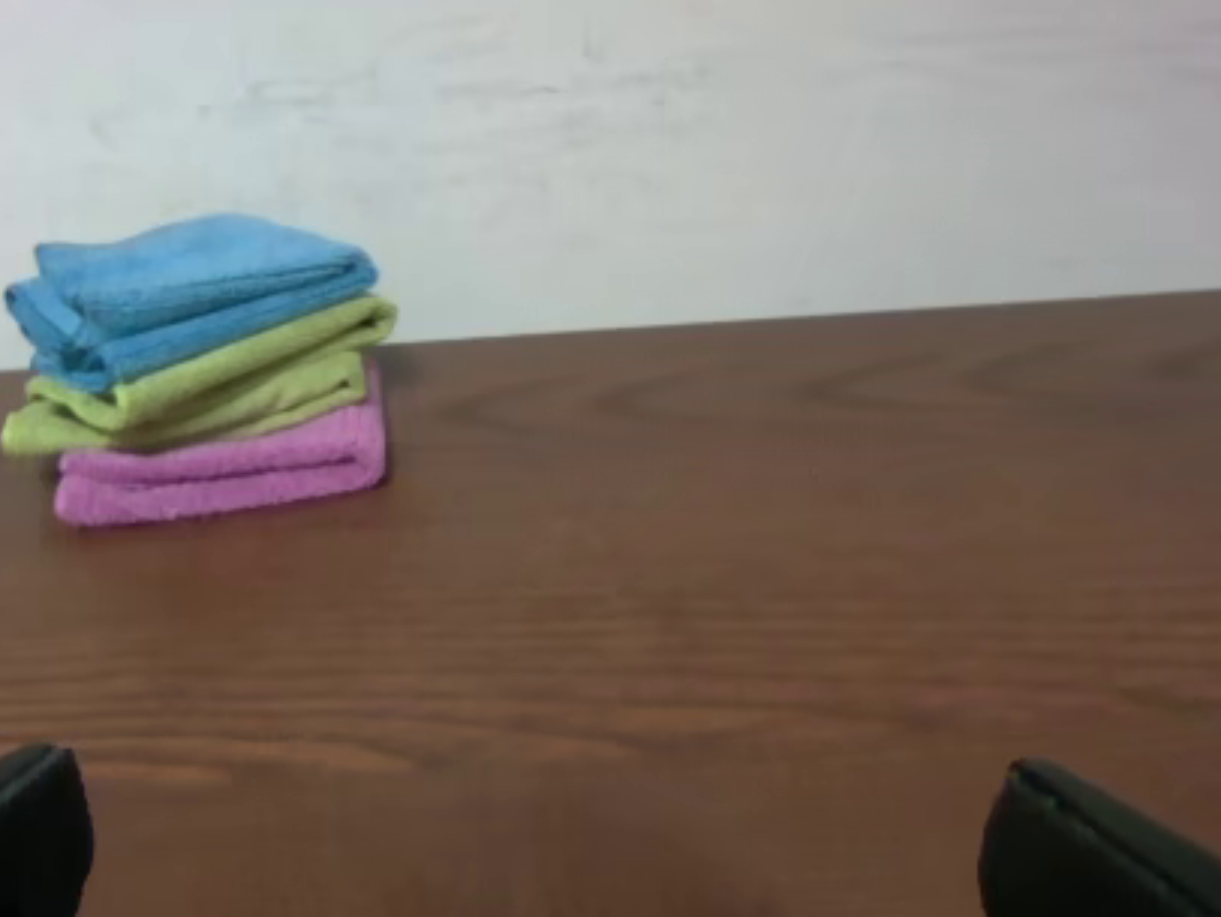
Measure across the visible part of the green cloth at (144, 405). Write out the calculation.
True size ≈ 18.0 cm
Edge pixels: (0, 441), (360, 353)
Size in pixels = sqrt((360 - 0)^2 + (441 - 353)^2) = 371 px
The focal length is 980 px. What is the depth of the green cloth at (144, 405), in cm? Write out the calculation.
Depth = focal length * true size / size in pixels = 980 * 18.0 / 371 = 47.5 cm
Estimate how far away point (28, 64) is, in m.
0.597
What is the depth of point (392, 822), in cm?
30.4
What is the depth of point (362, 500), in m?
0.472
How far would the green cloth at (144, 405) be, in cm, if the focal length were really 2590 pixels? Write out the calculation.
Depth = focal length * true size / size in pixels = 2590 * 18.0 / 371 = 125.7 cm
